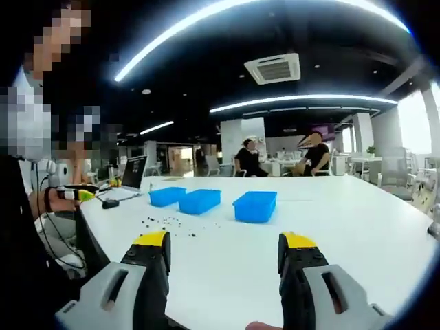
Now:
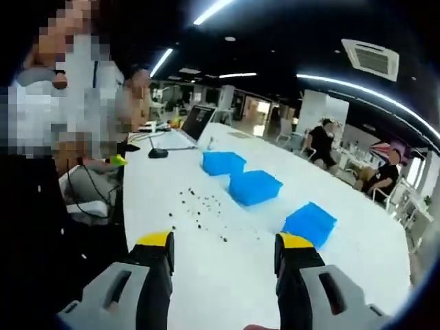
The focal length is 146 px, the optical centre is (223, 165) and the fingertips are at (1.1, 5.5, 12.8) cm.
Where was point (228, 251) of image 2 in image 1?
[200, 241]
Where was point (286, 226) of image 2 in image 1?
[235, 209]
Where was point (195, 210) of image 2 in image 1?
[160, 228]
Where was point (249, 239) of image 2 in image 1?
[213, 230]
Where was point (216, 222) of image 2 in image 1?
[181, 229]
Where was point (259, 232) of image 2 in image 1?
[218, 223]
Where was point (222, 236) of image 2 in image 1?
[189, 234]
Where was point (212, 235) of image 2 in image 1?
[181, 237]
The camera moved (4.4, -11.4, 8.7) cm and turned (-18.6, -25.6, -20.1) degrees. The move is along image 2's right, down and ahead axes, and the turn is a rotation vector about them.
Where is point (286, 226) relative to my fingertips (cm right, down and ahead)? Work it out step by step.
Same point in image 1: (235, 209)
Lens distortion: too large to triangulate
Depth ≈ 31.6 cm
Right of the camera ≈ 15.6 cm
Down from the camera ≈ 15.1 cm
From the fingertips = (right, down, depth) - fingertips = (15.6, 15.1, 31.6) - (1.1, 5.5, 12.8) = (14.5, 9.6, 18.8) cm
Is that point where the fingertips would close? no
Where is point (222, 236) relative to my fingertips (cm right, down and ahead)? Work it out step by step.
Same point in image 1: (189, 234)
Lens distortion: small
With the camera's turn undone = (189, 234) rotated by (18.6, 25.6, 20.1) degrees = (243, 178)
Disparity in y = 178 - 236 = -58 px
Pixels from centre = 178 - 165 = 13 px
Depth = (focal length × move down - pixels from centre × move ahead) / disparity = (146 × (-11.4) - 13 × 8.7) / (-58) = (-1664.4 - 113.1) / (-58) = -1777.5 / (-58) = 30.6 cm
Right of the camera ≈ -0.4 cm
Down from the camera ≈ 16.2 cm
From the fingertips = (right, down, depth) - fingertips = (-0.4, 16.2, 30.6) - (1.1, 5.5, 12.8) = (-1.5, 10.7, 17.8) cm
Is that point where the fingertips would close? no
